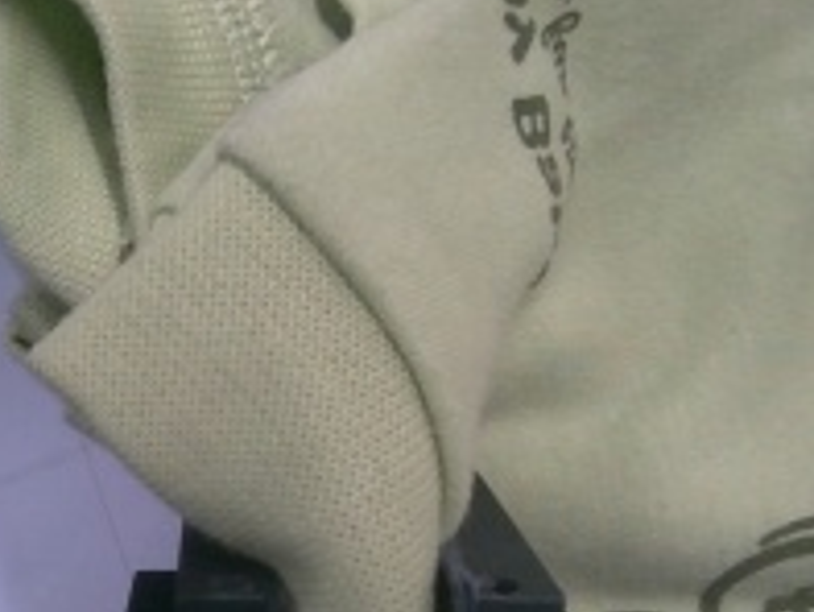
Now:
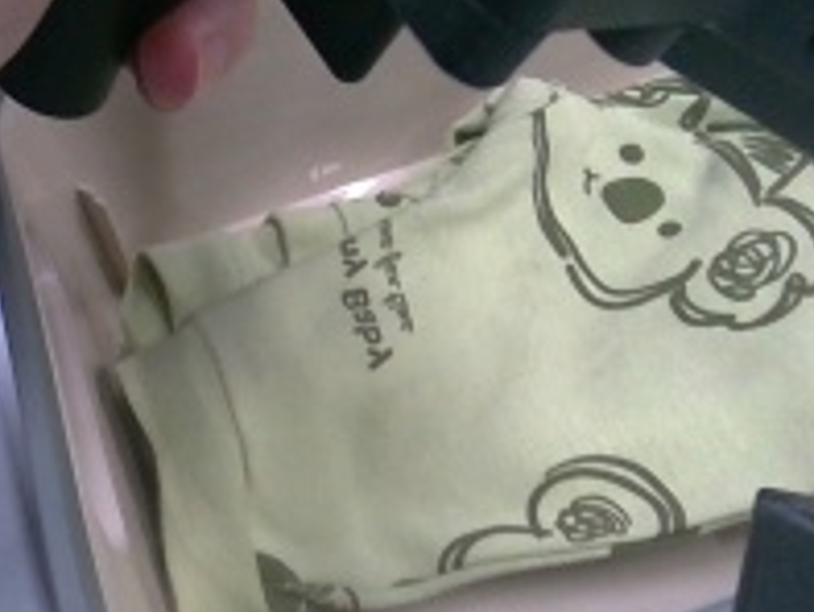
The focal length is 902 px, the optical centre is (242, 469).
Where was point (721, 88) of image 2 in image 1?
moved
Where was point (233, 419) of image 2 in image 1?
out of view
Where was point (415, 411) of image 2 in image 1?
out of view
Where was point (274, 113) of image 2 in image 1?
out of view
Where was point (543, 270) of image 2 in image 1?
out of view
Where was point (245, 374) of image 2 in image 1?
out of view
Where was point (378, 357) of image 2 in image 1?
out of view
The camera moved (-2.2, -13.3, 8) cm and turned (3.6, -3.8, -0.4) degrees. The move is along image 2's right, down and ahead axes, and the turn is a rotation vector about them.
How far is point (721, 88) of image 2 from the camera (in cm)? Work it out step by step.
Match in image 1: it moved, so can't triangulate
Estimated depth ≈ 8.9 cm
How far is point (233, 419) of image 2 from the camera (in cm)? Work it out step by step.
Match in image 1: out of view, so can't triangulate
Estimated depth ≈ 20.2 cm
